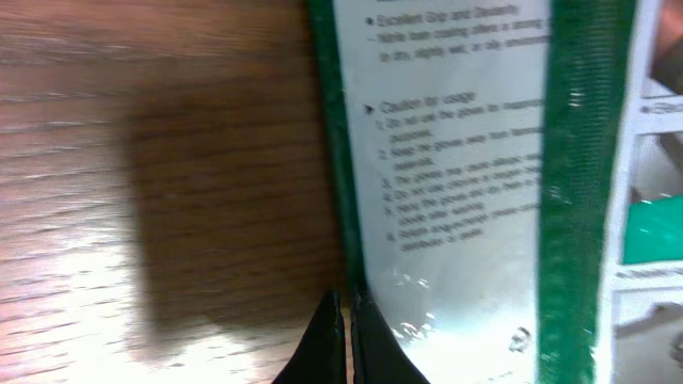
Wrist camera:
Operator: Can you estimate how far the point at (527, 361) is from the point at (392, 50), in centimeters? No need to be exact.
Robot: 10cm
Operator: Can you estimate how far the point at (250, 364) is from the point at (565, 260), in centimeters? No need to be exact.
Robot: 9cm
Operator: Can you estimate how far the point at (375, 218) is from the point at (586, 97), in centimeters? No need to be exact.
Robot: 6cm
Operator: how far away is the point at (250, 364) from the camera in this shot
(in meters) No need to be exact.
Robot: 0.10m
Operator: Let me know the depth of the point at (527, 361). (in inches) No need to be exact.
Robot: 4in
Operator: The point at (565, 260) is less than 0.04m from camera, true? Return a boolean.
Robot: False
